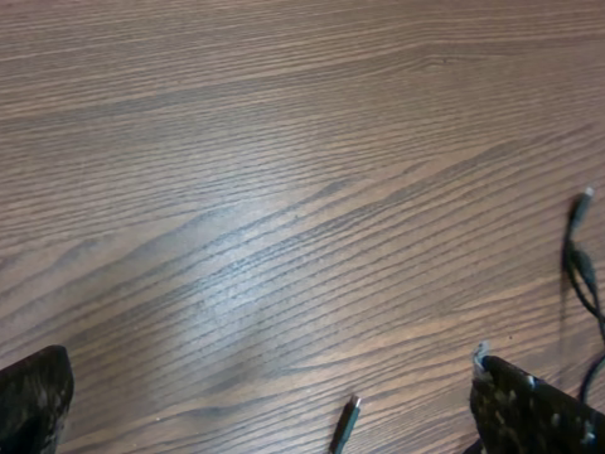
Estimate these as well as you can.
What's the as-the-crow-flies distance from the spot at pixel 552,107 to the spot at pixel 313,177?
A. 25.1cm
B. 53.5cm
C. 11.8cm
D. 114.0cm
A
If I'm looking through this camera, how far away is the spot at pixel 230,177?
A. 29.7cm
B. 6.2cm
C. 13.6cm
A
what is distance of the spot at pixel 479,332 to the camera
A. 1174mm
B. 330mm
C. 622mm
B
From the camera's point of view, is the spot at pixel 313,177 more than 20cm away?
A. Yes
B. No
A
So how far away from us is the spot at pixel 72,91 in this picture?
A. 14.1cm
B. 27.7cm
B
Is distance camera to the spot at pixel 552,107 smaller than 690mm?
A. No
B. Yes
B
